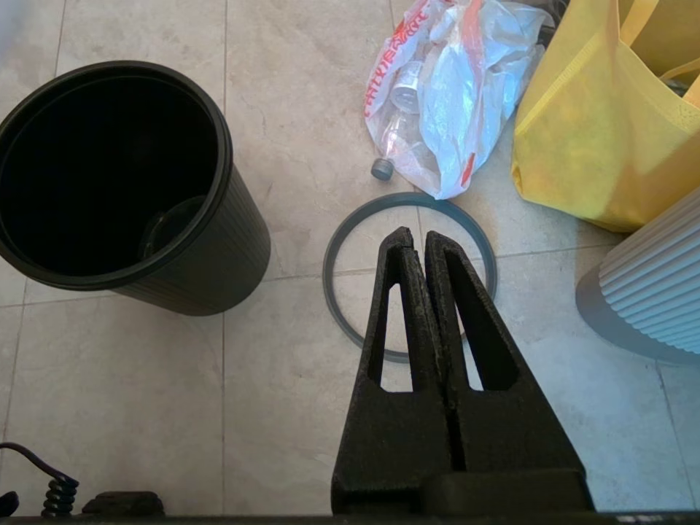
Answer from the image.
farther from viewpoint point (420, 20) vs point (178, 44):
point (178, 44)
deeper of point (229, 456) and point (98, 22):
point (98, 22)
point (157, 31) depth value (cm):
83.8
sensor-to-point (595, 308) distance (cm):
59.1
